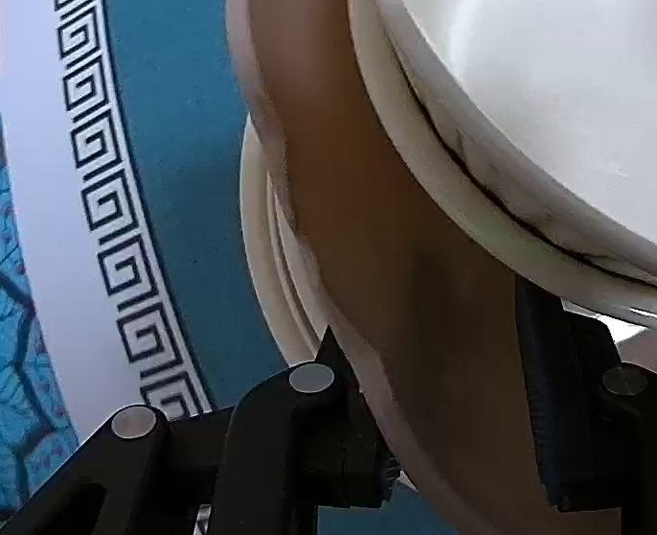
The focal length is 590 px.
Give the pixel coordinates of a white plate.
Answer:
(264, 261)

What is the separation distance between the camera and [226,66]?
0.574 feet

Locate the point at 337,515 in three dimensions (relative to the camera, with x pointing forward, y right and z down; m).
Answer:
(0.158, -0.001, 0.070)

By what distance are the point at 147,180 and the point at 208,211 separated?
2.4 cm

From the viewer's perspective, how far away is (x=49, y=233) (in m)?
0.187

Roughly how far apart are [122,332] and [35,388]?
0.045 m

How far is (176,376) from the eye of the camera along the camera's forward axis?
0.567ft

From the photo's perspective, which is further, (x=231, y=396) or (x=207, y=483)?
(x=231, y=396)

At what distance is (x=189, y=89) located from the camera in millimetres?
177

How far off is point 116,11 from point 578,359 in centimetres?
18.5

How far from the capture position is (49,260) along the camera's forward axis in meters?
0.186

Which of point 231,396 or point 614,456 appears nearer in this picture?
point 614,456

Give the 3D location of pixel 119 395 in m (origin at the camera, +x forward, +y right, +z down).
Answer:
(0.177, -0.067, 0.042)

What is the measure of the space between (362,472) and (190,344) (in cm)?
10.8

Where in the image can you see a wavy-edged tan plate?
(336, 69)

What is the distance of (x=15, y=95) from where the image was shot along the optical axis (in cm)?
19.5

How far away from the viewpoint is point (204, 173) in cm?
17.4

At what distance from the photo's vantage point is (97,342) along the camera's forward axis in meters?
0.180

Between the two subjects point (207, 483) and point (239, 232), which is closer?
point (207, 483)
